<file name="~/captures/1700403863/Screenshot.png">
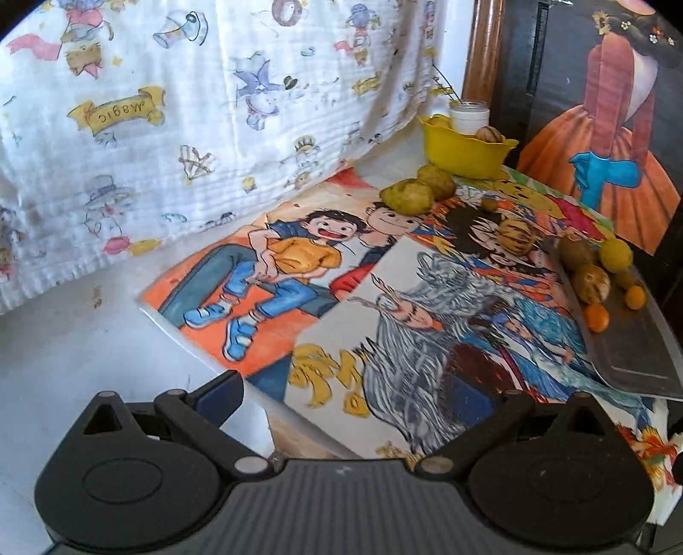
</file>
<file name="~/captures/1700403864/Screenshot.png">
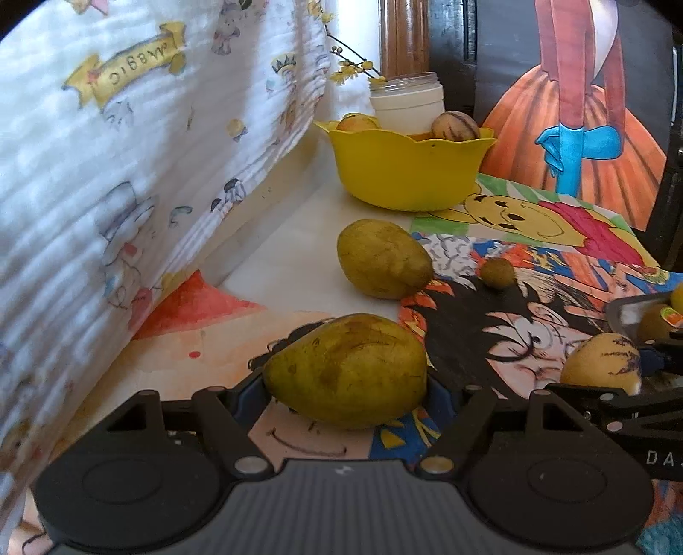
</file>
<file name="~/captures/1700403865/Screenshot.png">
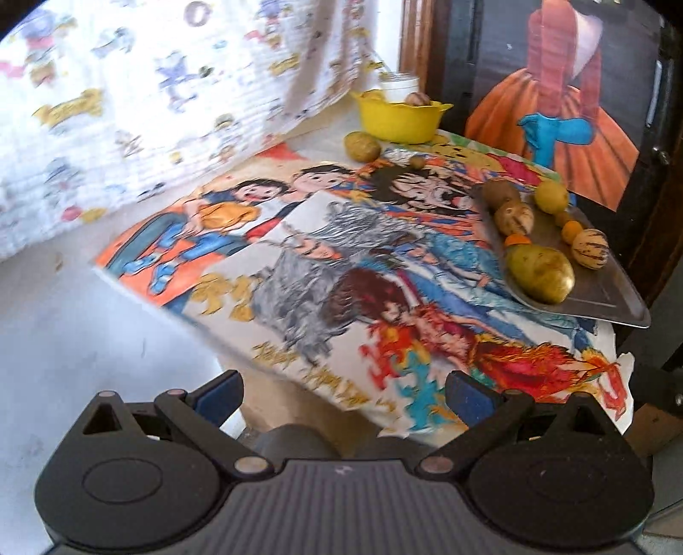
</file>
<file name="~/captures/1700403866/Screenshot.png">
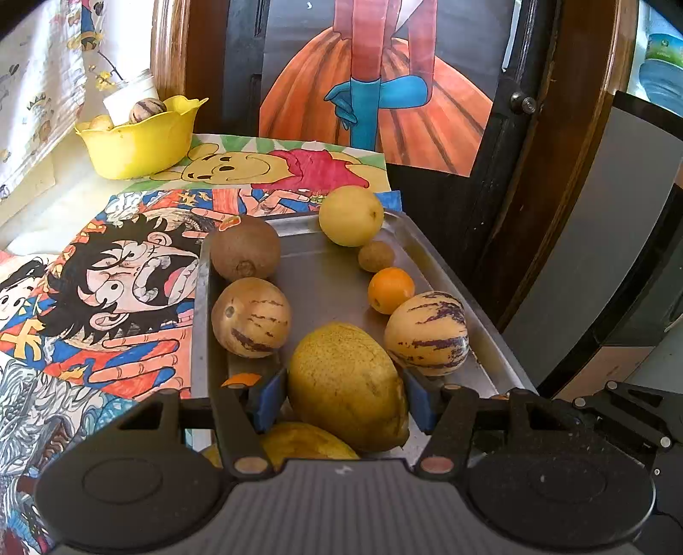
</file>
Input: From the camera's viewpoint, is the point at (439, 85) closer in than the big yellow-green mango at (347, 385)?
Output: nope
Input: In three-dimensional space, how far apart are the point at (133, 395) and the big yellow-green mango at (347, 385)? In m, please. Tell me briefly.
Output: roughly 0.136 m
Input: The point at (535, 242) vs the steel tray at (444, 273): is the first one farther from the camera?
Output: yep
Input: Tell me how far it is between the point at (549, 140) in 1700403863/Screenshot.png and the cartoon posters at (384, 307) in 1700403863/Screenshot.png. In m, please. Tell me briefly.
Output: 0.865 m or so.
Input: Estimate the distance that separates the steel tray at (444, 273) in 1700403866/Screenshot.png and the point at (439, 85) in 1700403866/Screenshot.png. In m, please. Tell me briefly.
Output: Just about 0.652 m.
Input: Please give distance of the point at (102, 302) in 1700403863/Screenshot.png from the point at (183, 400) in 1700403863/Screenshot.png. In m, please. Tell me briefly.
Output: Just about 0.202 m.
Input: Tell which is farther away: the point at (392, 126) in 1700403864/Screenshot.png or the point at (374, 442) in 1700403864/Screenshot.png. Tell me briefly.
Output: The point at (392, 126) in 1700403864/Screenshot.png is the more distant one.
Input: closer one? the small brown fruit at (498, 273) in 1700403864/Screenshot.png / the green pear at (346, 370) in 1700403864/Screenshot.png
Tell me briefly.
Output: The green pear is the nearer one.
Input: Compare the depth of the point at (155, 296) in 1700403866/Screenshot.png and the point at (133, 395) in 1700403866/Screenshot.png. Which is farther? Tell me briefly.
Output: I think the point at (155, 296) in 1700403866/Screenshot.png.
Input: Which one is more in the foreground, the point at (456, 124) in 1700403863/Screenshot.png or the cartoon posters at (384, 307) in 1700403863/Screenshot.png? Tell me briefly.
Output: The cartoon posters at (384, 307) in 1700403863/Screenshot.png is in front.
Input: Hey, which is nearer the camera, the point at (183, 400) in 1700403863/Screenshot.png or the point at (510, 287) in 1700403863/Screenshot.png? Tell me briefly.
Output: Going with the point at (183, 400) in 1700403863/Screenshot.png.
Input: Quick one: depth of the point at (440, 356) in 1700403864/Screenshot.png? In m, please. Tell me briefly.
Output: It's roughly 0.182 m from the lens.
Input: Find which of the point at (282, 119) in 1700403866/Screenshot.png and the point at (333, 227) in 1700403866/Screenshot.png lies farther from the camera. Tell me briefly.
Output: Probably the point at (282, 119) in 1700403866/Screenshot.png.
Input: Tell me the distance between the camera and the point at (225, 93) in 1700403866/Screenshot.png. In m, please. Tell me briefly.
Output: The depth is 0.620 m.
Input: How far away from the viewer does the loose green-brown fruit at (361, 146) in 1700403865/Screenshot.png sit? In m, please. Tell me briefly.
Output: That's 0.472 m.
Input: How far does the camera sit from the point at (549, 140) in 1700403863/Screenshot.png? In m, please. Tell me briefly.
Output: I'd say 0.712 m.
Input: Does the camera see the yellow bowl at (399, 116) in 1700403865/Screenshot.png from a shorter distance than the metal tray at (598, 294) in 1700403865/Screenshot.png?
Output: nope
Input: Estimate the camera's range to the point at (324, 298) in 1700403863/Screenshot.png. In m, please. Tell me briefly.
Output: About 0.278 m from the camera.
